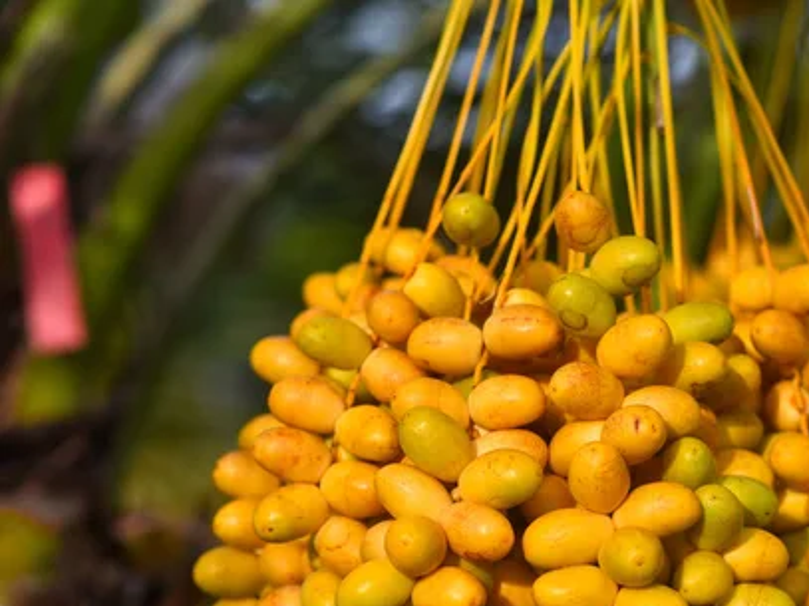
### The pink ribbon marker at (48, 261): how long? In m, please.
Around 0.100 m.

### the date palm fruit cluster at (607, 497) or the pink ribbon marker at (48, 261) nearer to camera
The date palm fruit cluster.

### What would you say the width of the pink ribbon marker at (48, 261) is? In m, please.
Around 0.027 m.

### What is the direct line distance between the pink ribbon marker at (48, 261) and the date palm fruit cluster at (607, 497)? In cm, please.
Around 51.3 cm.

